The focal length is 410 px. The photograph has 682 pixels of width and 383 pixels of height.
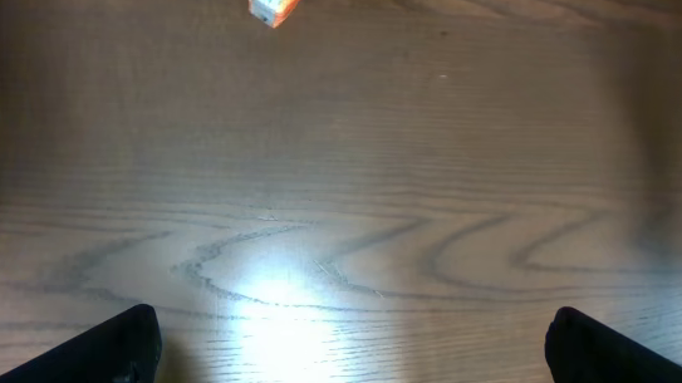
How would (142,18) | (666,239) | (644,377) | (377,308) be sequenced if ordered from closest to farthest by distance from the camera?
1. (644,377)
2. (142,18)
3. (377,308)
4. (666,239)

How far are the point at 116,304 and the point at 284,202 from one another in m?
0.16

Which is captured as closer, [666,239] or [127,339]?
[127,339]

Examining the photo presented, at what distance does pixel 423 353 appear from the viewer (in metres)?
0.40

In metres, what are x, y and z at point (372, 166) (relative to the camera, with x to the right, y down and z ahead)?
(0.027, -0.022, 0.354)

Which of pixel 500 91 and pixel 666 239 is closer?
pixel 500 91

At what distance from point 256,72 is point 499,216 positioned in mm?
255

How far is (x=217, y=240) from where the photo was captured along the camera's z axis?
34.2 centimetres

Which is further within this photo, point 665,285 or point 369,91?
point 665,285

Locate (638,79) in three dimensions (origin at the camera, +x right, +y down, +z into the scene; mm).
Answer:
(291, -109, 386)

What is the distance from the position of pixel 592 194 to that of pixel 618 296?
0.405 feet

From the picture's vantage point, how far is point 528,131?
37.4 centimetres

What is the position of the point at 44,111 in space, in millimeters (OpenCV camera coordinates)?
(-217, -59, 301)

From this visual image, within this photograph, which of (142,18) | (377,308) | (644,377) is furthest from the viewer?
(377,308)

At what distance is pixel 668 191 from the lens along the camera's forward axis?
415 millimetres

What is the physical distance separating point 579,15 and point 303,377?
0.42 meters

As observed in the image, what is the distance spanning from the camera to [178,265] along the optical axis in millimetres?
339

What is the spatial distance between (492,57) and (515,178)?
0.11 meters

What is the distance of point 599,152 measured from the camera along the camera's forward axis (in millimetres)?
392

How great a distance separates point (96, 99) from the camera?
306 mm

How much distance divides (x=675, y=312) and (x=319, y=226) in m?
0.42

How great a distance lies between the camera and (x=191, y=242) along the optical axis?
338 mm

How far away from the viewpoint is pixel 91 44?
29.9 centimetres
